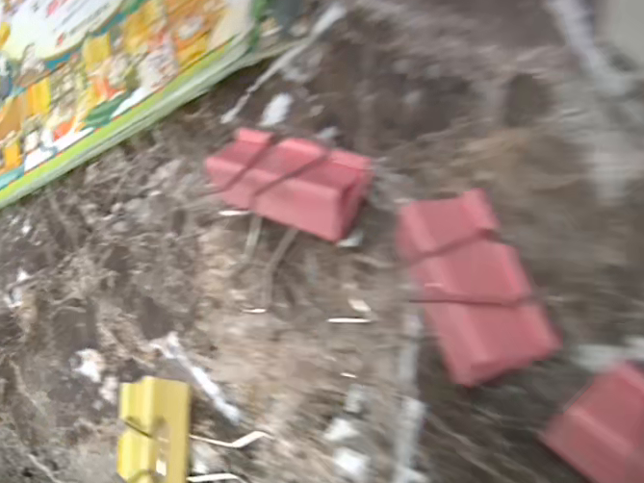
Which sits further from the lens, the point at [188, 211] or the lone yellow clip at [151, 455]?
My answer is the point at [188, 211].
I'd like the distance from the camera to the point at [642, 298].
Maybe 212 mm.
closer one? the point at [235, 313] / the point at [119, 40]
Closer: the point at [235, 313]
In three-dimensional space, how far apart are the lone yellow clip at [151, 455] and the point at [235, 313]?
Just about 58 mm.
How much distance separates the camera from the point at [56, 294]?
The camera is 263 mm from the point at [56, 294].
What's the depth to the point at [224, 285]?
Roughly 244 mm.
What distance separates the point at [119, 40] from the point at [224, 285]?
116 mm
